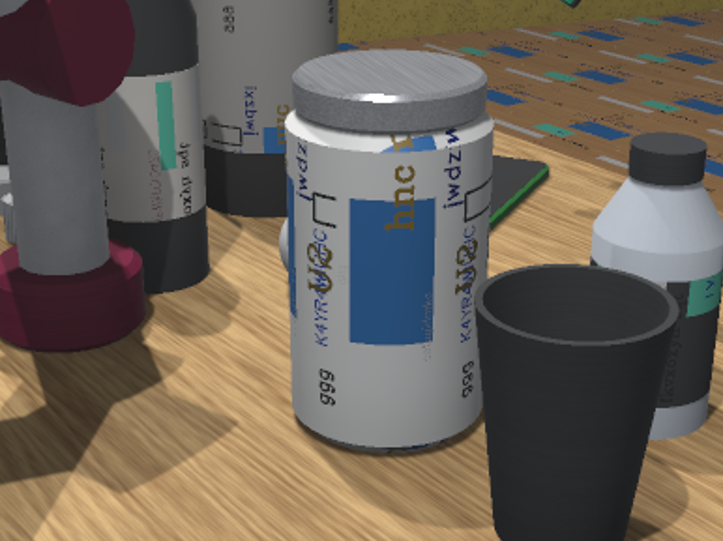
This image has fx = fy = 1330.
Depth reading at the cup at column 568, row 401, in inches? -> 17.2 inches
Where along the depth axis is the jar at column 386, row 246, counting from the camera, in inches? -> 19.8 inches
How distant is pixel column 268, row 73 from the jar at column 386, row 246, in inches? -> 11.5 inches
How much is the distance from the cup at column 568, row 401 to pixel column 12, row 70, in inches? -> 11.6 inches
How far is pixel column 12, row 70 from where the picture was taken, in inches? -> 23.0 inches
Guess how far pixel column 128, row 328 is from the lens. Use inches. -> 25.2 inches
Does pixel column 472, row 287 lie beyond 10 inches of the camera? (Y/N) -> Y
